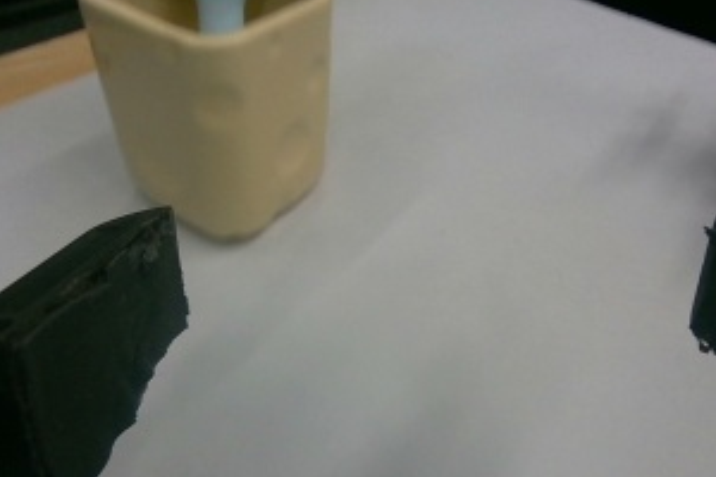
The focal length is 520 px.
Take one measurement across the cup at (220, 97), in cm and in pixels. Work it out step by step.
Real size ≈ 10.0 cm
Endpoints: (104, 93), (328, 102)
Size in pixels = √((328 - 104)² + (102 - 93)²) = 224 px
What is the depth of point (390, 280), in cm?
25.9
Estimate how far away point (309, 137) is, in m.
0.258
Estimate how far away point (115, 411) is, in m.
0.069
